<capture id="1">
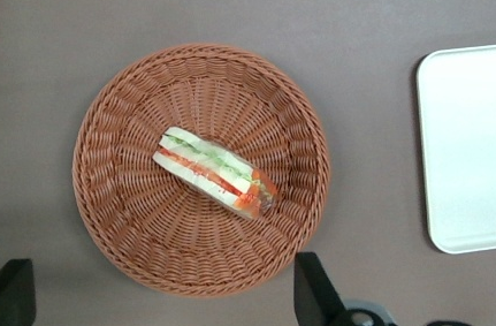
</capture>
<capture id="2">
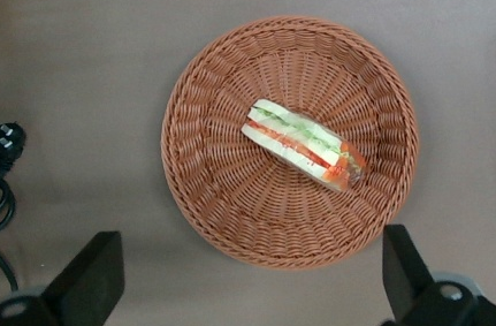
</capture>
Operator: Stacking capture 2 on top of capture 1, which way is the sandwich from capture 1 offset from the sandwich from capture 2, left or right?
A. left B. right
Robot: A
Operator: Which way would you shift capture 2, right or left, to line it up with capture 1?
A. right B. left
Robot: B
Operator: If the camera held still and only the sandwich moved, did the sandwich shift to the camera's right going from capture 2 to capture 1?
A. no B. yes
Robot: A
